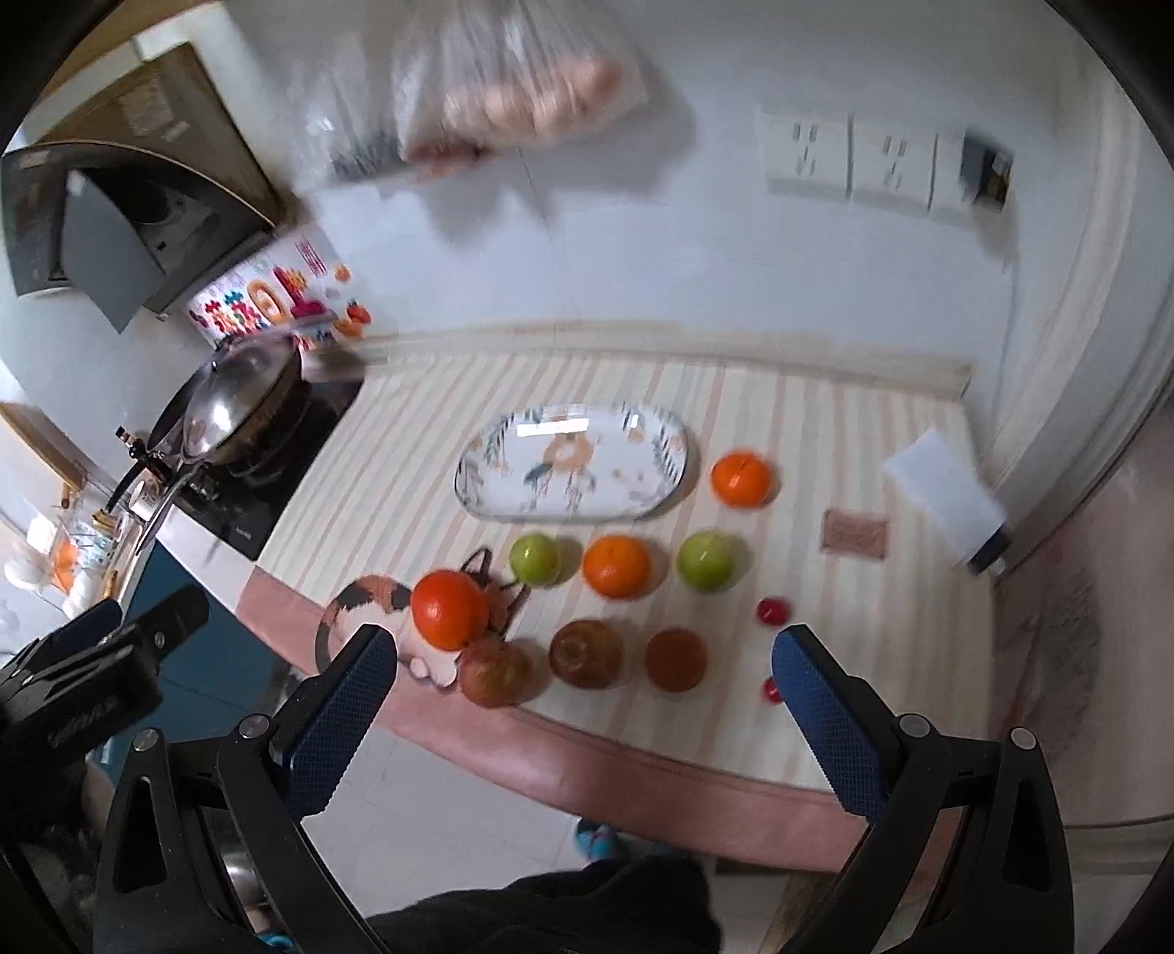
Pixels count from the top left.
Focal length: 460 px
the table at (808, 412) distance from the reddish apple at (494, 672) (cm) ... 45.2
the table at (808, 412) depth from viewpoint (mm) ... 497
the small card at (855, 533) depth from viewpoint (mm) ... 405
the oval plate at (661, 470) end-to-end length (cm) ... 29.4
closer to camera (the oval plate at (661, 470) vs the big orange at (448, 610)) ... big orange
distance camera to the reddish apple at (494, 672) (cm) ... 37.7
